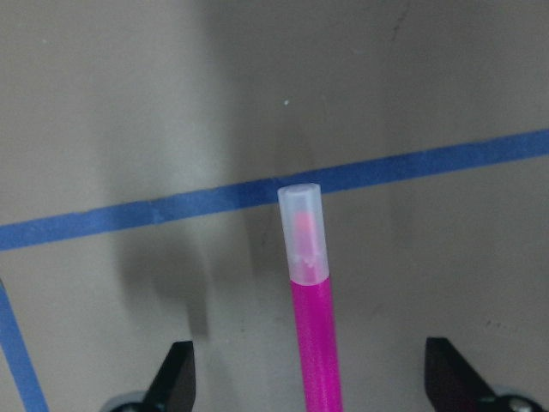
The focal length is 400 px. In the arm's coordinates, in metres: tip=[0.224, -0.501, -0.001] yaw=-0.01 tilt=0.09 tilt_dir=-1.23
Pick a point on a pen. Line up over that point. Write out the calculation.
Pen: pixel (300, 201)
Spot straight below the gripper: (306, 344)
Error right in the image ≈ -0.002 m
Error up in the image ≈ 0.062 m
Image right, in the arm's axes = (cos(yaw), sin(yaw)) = (cos(-0.01), sin(-0.01)) = (1.000, -0.010)
Image up, in the arm's axes = (-sin(yaw), cos(yaw)) = (0.010, 1.000)
Move = error right × image right + error up × image up = -0.002 × (1.000, -0.010) + 0.062 × (0.010, 1.000) = (-0.001, 0.062) m
New position = tip + move = (0.224, -0.501) + (-0.001, 0.062) = (0.223, -0.439) m
Distance to move = √((-0.001)² + 0.062²) = 0.062 m
Already lined up (within 0.02 m)? 0.062 ≥ 0.02, so no
